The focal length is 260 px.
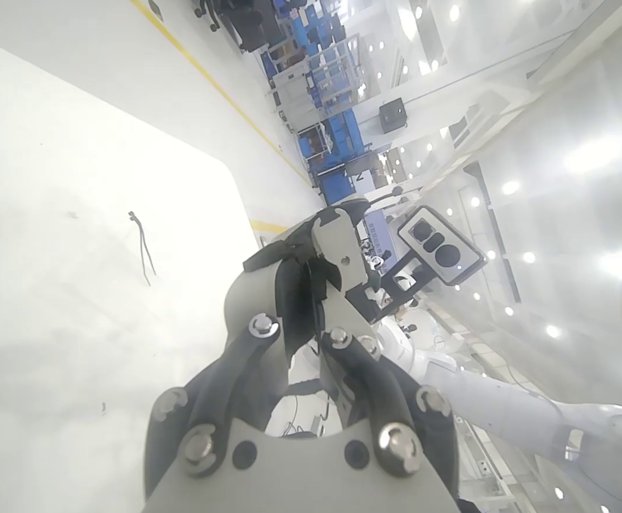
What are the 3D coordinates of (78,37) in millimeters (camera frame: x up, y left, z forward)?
(1005, 1077, 1245)

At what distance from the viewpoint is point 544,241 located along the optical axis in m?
4.524

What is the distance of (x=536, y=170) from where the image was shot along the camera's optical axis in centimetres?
450.2

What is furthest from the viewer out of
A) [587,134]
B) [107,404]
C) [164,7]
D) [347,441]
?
[587,134]

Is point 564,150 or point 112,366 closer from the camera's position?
point 112,366

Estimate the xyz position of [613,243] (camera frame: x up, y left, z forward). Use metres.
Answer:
(0.152, -4.055, 3.564)

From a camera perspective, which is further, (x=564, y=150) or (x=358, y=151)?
(x=358, y=151)

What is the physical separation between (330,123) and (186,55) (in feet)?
11.686

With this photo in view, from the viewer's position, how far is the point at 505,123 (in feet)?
16.089

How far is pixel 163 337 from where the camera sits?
35.2 cm

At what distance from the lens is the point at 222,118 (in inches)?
101.31

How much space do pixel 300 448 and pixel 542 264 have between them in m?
6.099

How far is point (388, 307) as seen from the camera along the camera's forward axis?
249 millimetres

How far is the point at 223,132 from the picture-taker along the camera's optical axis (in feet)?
8.208

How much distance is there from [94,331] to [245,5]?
3.878 metres

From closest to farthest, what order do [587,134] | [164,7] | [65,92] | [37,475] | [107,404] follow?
[37,475]
[107,404]
[65,92]
[164,7]
[587,134]

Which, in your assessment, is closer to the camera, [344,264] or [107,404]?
[344,264]

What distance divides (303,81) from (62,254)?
562.4cm

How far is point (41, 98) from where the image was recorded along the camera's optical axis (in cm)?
30.9

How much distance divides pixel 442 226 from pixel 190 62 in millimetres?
2844

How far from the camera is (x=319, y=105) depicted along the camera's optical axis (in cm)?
515.1

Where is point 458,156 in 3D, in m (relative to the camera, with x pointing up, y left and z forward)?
(2.120, -3.163, 5.742)

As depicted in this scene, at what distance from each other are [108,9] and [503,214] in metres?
6.237
